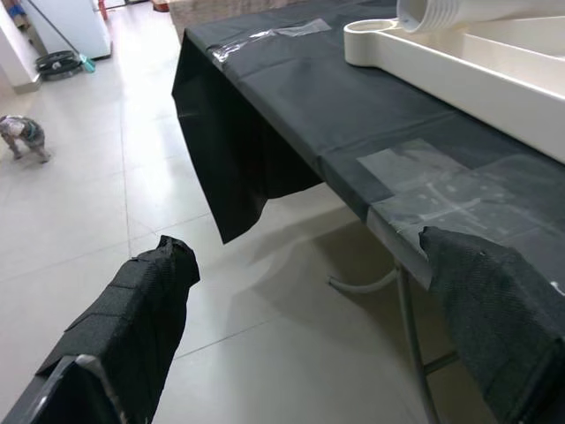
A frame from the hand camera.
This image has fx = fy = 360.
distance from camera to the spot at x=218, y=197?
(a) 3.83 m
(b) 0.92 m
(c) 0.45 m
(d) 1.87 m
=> b
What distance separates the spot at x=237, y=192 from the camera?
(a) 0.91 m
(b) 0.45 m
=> a
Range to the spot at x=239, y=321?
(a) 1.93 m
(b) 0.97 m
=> b
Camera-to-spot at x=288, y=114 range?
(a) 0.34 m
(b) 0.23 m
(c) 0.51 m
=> a
